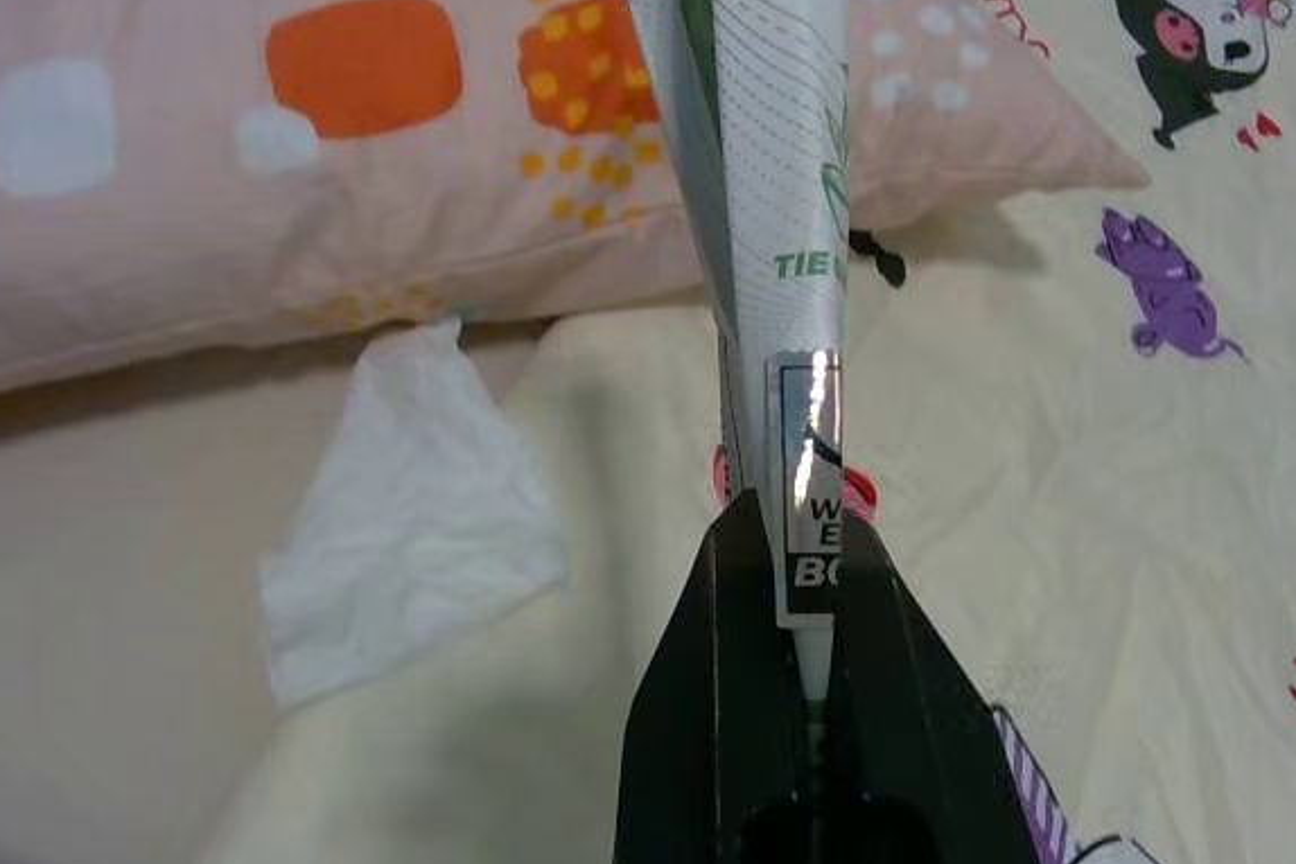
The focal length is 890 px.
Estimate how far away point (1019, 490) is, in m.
0.40
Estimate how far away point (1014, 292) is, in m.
0.46
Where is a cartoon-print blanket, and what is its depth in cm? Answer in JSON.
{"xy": [1157, 319], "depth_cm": 49.3}
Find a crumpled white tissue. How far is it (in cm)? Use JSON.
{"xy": [412, 519], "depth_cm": 29.3}
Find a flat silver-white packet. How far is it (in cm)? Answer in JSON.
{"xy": [762, 118], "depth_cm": 7.5}
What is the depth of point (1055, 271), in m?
0.48
